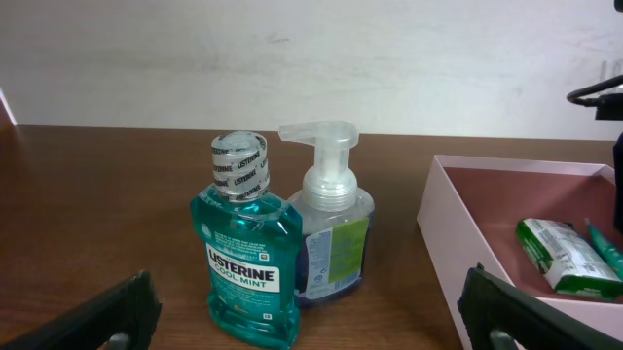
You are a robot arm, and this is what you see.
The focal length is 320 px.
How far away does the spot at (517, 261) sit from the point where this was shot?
343 mm
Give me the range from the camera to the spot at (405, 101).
599 mm
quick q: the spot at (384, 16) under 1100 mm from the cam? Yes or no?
Yes
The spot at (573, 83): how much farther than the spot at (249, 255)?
387 mm
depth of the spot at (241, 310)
232 mm
